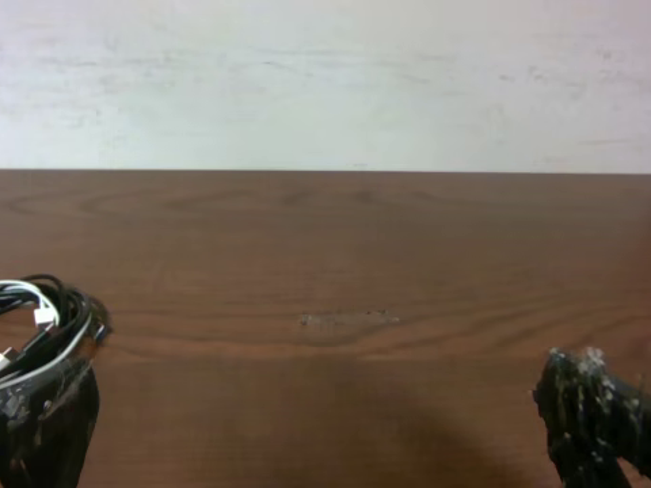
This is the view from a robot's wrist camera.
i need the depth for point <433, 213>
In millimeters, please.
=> 528mm
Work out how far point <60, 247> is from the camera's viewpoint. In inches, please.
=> 17.0in
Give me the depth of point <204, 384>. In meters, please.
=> 0.301m
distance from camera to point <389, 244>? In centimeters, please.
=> 46.5cm
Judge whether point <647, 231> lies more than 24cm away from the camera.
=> Yes
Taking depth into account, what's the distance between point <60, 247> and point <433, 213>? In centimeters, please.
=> 40.9cm
